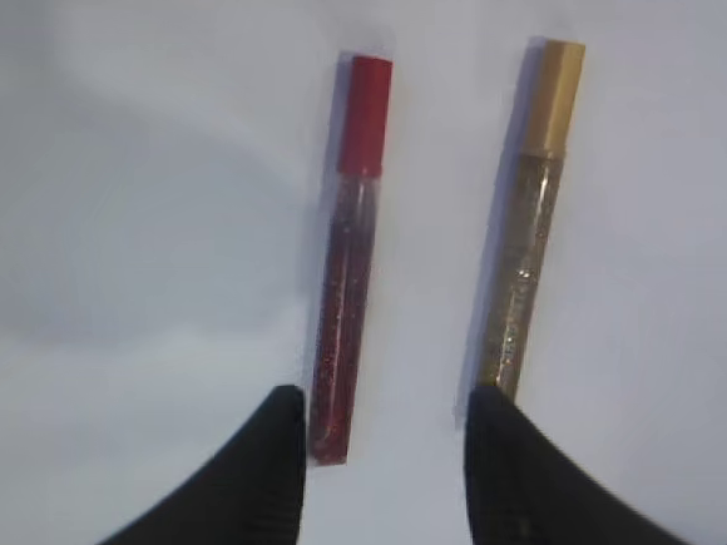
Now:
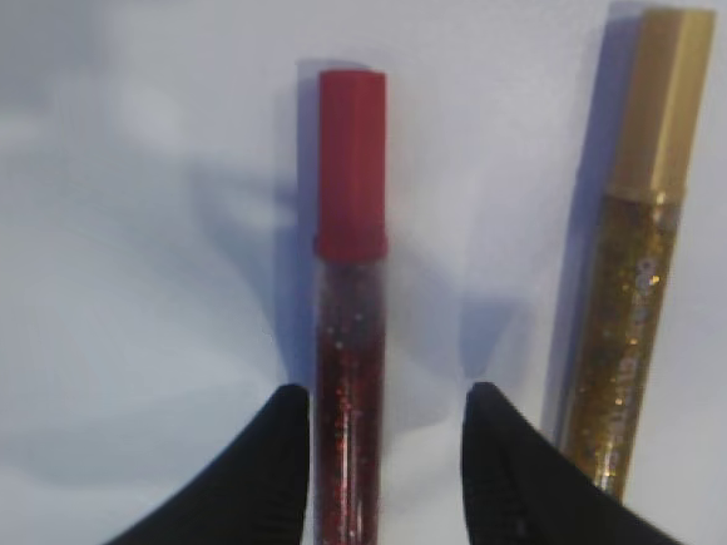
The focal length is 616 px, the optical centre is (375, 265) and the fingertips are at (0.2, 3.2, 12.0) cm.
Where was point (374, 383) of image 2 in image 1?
[365, 262]
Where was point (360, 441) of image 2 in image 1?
[352, 302]
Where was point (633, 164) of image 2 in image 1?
[534, 134]
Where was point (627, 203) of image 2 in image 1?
[529, 157]
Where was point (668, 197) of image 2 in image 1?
[554, 154]
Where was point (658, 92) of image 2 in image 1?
[551, 89]
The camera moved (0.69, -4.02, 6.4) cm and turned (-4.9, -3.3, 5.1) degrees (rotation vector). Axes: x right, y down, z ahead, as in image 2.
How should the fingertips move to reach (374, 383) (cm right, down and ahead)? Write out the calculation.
Match in image 1: (365, 262)
Lens distortion: small
Without the rotation = (365, 262) rotated by (4.9, 3.3, -5.1) degrees = (398, 209)
Parallax in y = 209 - 383 = -174 px
Pixels from centre = 209 - 265 = -56 px
Depth = (focal length * move down - pixels from centre * move ahead) / parallax = (616 * (-4.02) - (-56) * 6.4) / (-174) = (-2476.32 - (-358.4)) / (-174) = -2117.92 / (-174) = 12.2 cm
Right of the camera = (x - centre x) * depth / focal length = (374 - 375) * 12.2 / 616 = 0.0 cm
Down from the camera = (y - centre y) * depth / focal length = (383 - 265) * 12.2 / 616 = 2.3 cm
Offset = (right, down, depth) - fingertips = (0.0, 2.3, 12.2) - (0.2, 3.2, 12.0) = (-0.2, -0.9, 0.2) cm
Between the fingers? yes
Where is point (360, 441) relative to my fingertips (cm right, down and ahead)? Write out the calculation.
Match in image 1: (352, 302)
Lens distortion: small
Without the rotation = (352, 302) rotated by (4.9, 3.3, -5.1) degrees = (389, 250)
Parallax in y = 250 - 441 = -191 px
Pixels from centre = 250 - 265 = -15 px
Depth = (focal length * move down - pixels from centre * move ahead) / parallax = (616 * (-4.02) - (-15) * 6.4) / (-191) = (-2476.32 - (-96)) / (-191) = -2380.32 / (-191) = 12.5 cm
Right of the camera = (x - centre x) * depth / focal length = (360 - 375) * 12.5 / 616 = -0.3 cm
Down from the camera = (y - centre y) * depth / focal length = (441 - 265) * 12.5 / 616 = 3.6 cm
Offset = (right, down, depth) - fingertips = (-0.3, 3.6, 12.5) - (0.2, 3.2, 12.0) = (-0.5, 0.4, 0.5) cm
Between the fingers? yes
